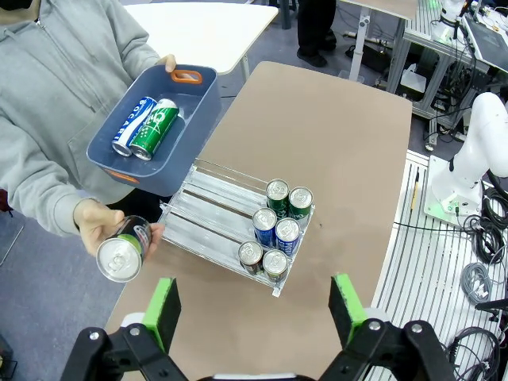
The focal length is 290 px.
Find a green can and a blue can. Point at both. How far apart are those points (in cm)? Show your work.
Green can: at (163, 115), depth ≈ 54.7 cm
Blue can: at (135, 122), depth ≈ 53.1 cm
Difference across the image ≈ 5.7 cm
Depth difference = 54.7 - 53.1 = 1.6 cm
Total distance = √(difference across the image² + depth difference²) = √(5.7² + 1.6²) = 5.9 cm
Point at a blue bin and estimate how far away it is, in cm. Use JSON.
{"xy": [159, 176], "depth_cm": 46.4}
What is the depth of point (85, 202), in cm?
37.9
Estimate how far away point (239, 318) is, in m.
0.63
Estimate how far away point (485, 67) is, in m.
1.17
